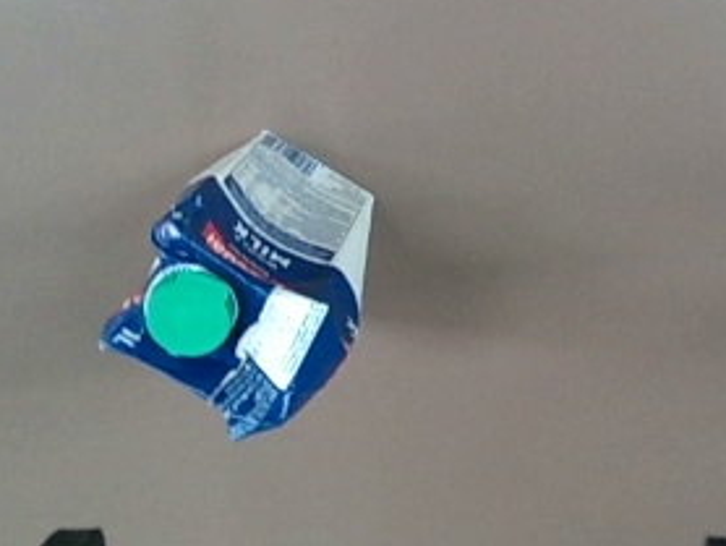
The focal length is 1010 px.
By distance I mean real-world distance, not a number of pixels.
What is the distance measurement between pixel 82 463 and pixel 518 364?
10.25 inches

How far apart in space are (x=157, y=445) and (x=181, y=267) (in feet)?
0.911

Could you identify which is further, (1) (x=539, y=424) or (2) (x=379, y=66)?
(1) (x=539, y=424)

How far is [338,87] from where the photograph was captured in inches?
21.35

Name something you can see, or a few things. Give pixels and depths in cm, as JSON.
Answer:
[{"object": "milk", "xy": [254, 309], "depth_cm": 36.0}]

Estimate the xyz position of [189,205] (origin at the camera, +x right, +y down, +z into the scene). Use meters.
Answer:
(-0.066, -0.027, 0.399)

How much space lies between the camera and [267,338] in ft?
1.182

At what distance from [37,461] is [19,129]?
0.195 metres

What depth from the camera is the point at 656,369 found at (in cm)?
57.1

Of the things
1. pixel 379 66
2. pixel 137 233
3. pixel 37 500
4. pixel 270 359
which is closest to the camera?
pixel 270 359

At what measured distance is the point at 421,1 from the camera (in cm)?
52.5

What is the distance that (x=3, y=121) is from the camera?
0.564m

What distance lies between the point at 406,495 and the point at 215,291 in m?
0.292

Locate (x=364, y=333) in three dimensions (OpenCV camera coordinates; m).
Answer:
(0.002, 0.033, 0.581)

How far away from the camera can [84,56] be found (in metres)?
0.550

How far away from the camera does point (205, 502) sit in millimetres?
620

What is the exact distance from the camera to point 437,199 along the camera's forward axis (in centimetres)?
55.5

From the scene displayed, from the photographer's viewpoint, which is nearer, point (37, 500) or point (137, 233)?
point (137, 233)
